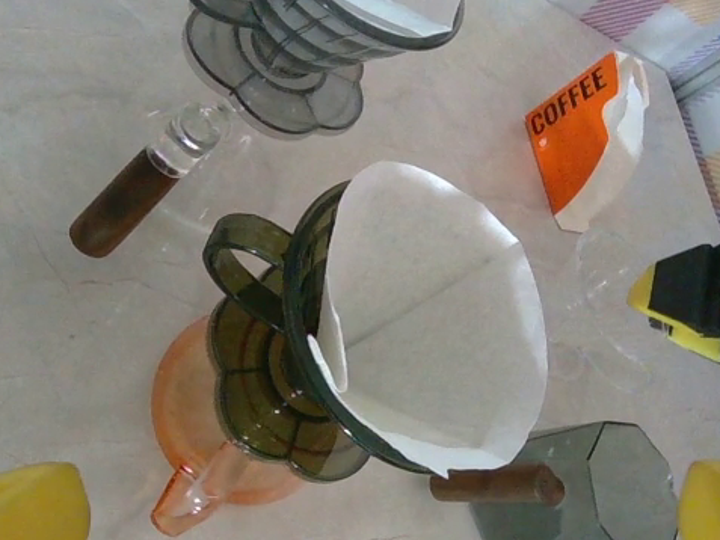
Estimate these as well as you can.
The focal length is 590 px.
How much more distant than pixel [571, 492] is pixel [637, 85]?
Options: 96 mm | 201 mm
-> 201 mm
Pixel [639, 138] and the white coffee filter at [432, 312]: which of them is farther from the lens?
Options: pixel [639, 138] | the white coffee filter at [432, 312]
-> pixel [639, 138]
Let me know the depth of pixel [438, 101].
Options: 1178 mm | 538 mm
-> 538 mm
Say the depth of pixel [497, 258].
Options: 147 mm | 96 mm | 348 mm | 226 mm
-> 226 mm
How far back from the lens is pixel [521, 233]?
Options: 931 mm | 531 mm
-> 531 mm
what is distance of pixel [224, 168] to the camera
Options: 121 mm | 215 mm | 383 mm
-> 383 mm
